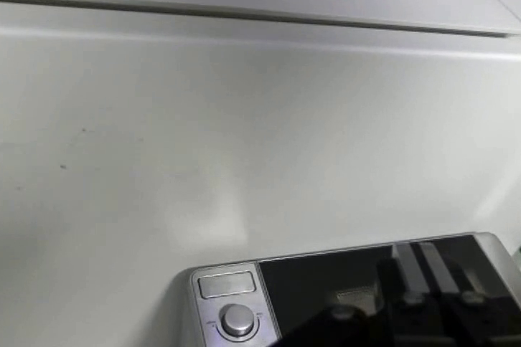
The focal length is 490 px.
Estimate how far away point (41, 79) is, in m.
0.334
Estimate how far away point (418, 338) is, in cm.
10.4
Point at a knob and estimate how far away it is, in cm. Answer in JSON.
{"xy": [238, 320], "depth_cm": 49.8}
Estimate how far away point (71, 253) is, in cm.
47.1
